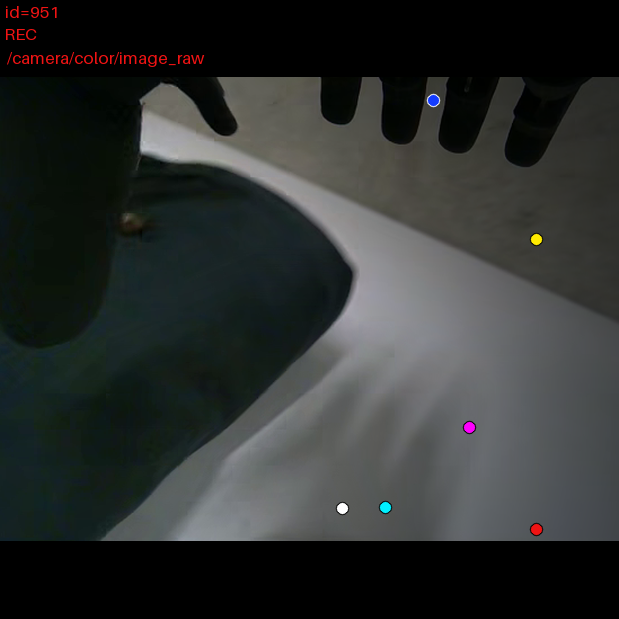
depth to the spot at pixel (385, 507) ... 20.3 centimetres.
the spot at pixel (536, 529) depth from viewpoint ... 21.5 centimetres.
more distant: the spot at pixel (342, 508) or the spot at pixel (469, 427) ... The spot at pixel (469, 427).
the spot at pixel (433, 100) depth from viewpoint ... 58.0 centimetres.
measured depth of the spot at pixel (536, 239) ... 56.2 centimetres.
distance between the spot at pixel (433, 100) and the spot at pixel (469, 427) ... 47.5 centimetres.
